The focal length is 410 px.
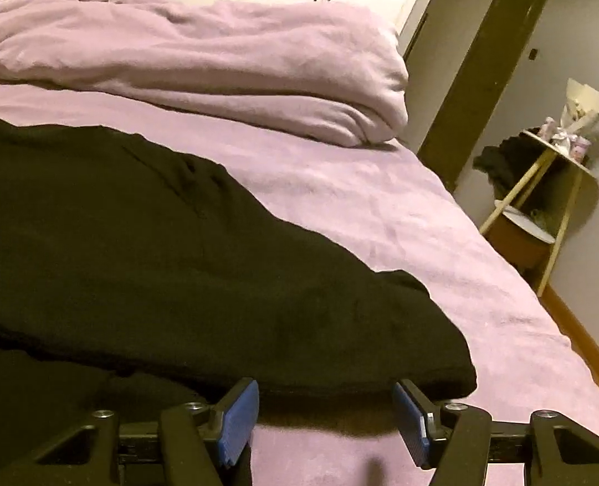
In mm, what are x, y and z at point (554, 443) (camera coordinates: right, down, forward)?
(52, 40, 65)

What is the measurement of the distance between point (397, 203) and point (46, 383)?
0.44m

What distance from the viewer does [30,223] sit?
216 mm

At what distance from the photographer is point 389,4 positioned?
6.199 ft

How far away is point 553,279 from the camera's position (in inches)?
75.86

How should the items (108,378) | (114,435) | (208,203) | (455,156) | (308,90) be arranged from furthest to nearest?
(455,156), (308,90), (208,203), (108,378), (114,435)

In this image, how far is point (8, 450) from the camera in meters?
0.10

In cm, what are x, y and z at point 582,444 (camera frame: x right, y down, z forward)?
(6.0, 4.1, 6.4)

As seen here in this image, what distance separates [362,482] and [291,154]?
45.0cm

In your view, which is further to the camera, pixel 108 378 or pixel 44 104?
pixel 44 104

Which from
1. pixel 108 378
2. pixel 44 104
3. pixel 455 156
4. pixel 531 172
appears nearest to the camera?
pixel 108 378

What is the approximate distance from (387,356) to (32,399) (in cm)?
14.6

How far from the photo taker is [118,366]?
0.503ft

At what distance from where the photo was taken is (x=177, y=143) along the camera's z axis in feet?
1.47

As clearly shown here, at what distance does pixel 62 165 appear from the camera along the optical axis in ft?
0.94

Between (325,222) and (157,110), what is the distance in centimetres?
33.2

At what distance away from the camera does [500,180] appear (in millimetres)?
2059

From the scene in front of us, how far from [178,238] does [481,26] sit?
163.10 inches

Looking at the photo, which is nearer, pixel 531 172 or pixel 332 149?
pixel 332 149

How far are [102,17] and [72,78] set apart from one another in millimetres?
206

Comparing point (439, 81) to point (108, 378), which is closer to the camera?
point (108, 378)

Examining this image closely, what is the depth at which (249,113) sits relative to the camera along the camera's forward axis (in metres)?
0.61

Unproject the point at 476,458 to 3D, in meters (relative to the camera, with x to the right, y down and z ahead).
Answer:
(0.034, 0.041, 0.066)
